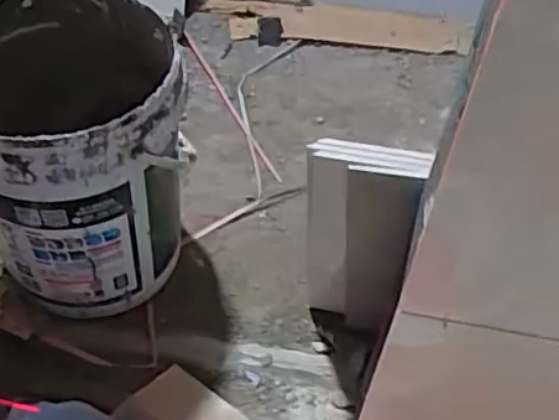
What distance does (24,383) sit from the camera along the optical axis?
2.933ft

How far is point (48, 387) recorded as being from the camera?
89.0 cm

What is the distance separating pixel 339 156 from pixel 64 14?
17.75 inches

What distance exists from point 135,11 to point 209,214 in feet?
1.18

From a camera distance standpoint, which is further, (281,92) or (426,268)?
(281,92)

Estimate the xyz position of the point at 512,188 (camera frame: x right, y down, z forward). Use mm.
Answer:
(237, -21, 720)

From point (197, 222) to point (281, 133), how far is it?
26.0 centimetres

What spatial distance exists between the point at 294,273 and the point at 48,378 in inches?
14.92

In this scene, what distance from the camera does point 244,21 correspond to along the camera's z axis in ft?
4.48

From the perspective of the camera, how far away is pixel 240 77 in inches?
51.22

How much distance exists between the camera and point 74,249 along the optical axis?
0.85 metres

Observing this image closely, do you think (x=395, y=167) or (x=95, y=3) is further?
(x=95, y=3)

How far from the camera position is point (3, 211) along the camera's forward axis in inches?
31.50

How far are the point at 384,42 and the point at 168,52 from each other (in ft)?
1.95

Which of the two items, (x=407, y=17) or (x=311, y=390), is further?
(x=407, y=17)

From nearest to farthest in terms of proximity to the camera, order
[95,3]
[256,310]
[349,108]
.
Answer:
1. [95,3]
2. [256,310]
3. [349,108]

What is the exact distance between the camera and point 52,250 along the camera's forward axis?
846 mm

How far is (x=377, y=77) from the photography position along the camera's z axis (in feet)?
4.24

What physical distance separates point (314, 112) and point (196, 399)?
22.96 inches

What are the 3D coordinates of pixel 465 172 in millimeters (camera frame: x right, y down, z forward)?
(189, -38, 716)

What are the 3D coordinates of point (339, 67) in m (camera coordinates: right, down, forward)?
(0.112, -0.268, 1.314)

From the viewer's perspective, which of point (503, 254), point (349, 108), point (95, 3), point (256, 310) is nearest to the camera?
point (503, 254)

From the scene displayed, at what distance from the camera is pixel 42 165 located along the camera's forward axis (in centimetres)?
70.6
